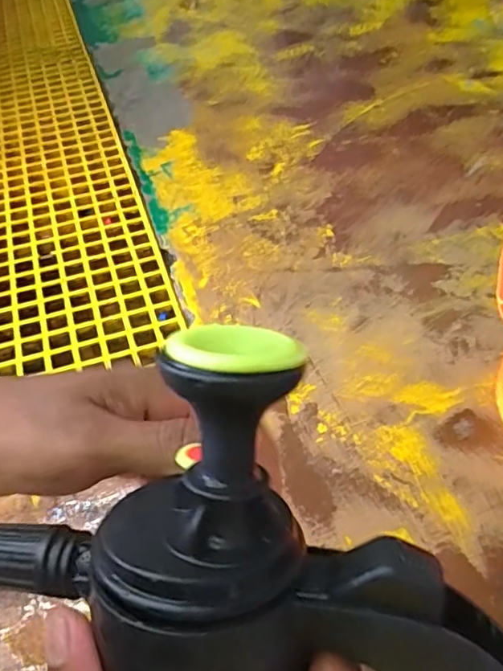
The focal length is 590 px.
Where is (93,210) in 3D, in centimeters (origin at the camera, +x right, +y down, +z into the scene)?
(-27.4, -21.5, 102.8)

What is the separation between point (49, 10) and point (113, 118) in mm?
714

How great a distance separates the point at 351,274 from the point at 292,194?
0.748 ft

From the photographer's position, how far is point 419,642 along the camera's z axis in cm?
16.9

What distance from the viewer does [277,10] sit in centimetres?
164.2

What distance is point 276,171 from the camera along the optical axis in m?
1.082

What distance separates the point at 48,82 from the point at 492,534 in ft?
4.280

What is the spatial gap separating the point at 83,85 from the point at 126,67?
121mm

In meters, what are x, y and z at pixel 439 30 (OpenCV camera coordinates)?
(0.448, -0.724, 1.451)

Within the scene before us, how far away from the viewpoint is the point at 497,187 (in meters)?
0.993

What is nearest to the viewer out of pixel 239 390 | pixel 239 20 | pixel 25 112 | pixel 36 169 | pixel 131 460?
pixel 239 390

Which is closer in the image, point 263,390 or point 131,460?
point 263,390

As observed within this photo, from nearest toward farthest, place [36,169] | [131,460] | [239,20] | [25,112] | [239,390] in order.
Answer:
[239,390], [131,460], [36,169], [25,112], [239,20]

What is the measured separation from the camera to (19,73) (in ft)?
4.664

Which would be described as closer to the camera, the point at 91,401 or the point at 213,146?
the point at 91,401

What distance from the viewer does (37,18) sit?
1703 millimetres

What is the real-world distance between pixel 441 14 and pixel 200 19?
621 millimetres

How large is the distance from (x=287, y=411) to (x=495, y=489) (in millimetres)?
237

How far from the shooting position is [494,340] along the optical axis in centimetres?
76.4

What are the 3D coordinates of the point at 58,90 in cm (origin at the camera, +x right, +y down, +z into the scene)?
(-43.6, -55.1, 134.5)

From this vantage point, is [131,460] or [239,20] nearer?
[131,460]

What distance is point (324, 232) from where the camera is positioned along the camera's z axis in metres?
0.938

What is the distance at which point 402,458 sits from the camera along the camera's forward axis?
0.651 metres
